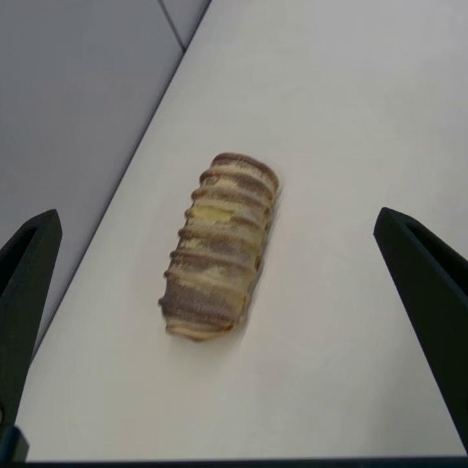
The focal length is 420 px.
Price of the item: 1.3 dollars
The loaf near column 221, row 247 width? No need to be exact. Answer in a sentence. Answer: The real-world width of the loaf near column 221, row 247 is close to 7cm.
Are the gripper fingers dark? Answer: Yes, they are dark.
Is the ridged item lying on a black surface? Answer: No, the surface it lies on is white.
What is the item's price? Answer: 1.3 dollars
What would a ruler say the loaf near column 221, row 247 is, lengthwise? No need to be exact. Answer in a sentence. Answer: Physically, the loaf near column 221, row 247 is about 15cm in length.
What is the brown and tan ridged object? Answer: A bread-like item
